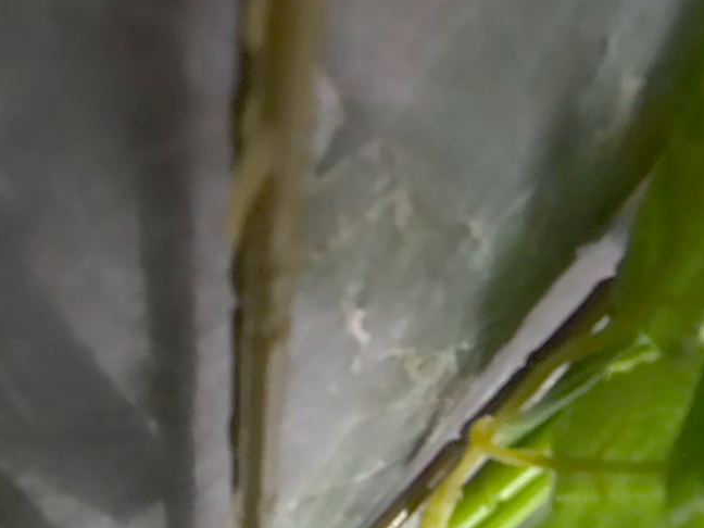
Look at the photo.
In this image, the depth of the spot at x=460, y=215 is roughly 7.8 cm.
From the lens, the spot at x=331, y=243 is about 6.4 cm away.
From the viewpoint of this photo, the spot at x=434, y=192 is 7.1 cm away.
